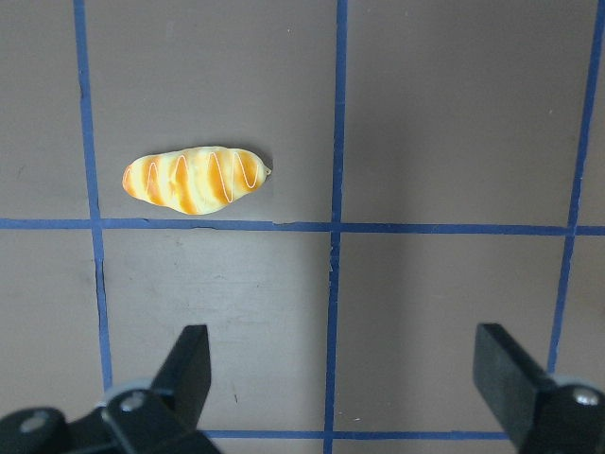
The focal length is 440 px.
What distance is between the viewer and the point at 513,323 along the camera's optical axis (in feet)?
1.54

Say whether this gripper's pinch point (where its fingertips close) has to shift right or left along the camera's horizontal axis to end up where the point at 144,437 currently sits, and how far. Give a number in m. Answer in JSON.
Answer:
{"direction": "left", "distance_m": 0.043}

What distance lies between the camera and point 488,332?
0.438 ft

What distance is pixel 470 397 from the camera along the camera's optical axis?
49.0 centimetres

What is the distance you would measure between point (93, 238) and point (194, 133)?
0.15m

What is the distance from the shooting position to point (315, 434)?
49.7 cm

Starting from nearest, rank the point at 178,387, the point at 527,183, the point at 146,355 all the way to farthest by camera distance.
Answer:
the point at 178,387, the point at 527,183, the point at 146,355

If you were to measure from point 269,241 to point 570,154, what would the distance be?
31.0 centimetres

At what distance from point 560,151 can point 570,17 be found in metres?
0.12

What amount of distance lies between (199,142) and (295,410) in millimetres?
307

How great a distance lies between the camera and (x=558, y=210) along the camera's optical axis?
44.5 cm

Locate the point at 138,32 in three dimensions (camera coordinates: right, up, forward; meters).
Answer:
(-0.158, 0.178, 0.406)

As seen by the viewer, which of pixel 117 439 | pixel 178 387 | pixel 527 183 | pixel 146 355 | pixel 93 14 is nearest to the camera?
pixel 117 439

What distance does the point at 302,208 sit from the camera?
0.44 m

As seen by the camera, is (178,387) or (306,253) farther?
(306,253)

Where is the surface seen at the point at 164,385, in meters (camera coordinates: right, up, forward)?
(-0.036, -0.039, 0.108)

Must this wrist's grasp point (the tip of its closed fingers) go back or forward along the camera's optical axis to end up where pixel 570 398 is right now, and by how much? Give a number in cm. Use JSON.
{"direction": "back", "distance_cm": 6.1}

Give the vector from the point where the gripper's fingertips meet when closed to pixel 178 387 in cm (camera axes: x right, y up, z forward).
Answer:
(-4.4, -0.1, -5.0)

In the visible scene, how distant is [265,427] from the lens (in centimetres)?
49.5

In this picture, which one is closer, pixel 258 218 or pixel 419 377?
pixel 258 218

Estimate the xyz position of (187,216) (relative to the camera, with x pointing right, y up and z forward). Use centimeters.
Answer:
(-12.3, 0.9, 44.2)

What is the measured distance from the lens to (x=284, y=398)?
487 mm

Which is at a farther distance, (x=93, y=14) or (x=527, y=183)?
(x=527, y=183)

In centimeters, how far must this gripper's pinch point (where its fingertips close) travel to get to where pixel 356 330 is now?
32.3

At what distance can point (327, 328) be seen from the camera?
0.47m

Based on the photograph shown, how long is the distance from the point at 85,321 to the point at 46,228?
0.342 feet

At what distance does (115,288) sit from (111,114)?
0.17 meters
